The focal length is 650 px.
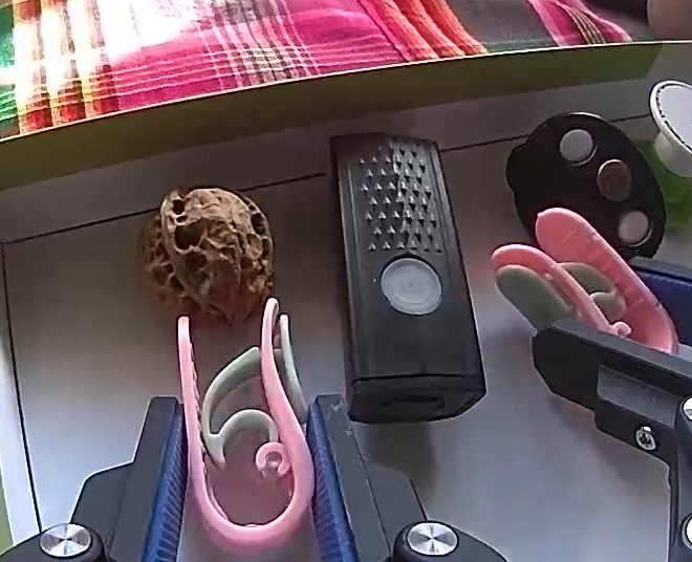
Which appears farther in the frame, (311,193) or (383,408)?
(311,193)

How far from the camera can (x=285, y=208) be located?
16.5cm

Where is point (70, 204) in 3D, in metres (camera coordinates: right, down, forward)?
(-0.065, -0.018, 0.143)

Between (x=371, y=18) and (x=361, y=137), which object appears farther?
(x=371, y=18)

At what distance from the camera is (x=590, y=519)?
0.442 ft

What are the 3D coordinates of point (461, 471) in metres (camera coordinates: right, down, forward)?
(0.026, 0.041, 0.136)

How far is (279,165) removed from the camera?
0.525 feet

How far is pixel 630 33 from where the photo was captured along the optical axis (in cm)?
24.8

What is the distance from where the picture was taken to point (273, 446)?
112 millimetres

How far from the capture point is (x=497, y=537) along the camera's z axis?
130 millimetres

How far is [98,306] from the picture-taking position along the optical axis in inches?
5.56

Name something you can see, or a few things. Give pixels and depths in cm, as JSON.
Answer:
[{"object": "walnut", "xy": [208, 254], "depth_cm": 12.7}, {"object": "black remote", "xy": [407, 275], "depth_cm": 13.4}]

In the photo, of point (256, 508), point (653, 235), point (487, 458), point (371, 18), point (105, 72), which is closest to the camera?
point (256, 508)

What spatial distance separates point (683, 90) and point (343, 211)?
118 mm

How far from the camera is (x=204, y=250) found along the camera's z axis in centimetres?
12.7

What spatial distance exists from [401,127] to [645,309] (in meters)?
0.078

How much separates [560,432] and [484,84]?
0.297 ft

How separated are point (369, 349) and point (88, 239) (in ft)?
0.248
